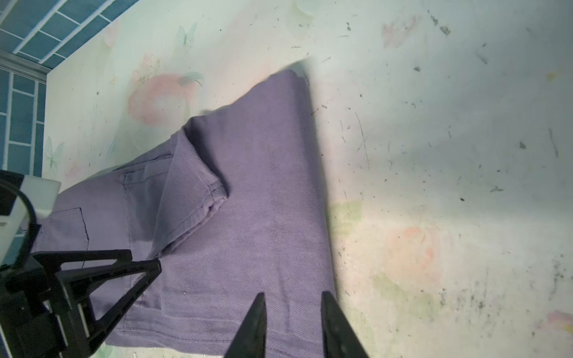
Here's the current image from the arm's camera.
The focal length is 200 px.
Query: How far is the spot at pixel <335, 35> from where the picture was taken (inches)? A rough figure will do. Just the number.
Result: 8
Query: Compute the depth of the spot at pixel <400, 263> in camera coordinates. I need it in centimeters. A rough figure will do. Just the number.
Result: 17
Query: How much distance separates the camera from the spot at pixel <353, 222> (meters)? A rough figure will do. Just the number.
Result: 0.18
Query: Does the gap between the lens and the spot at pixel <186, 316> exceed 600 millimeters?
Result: no
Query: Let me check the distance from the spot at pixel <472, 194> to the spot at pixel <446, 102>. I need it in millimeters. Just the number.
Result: 69
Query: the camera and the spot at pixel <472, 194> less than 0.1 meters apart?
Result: no
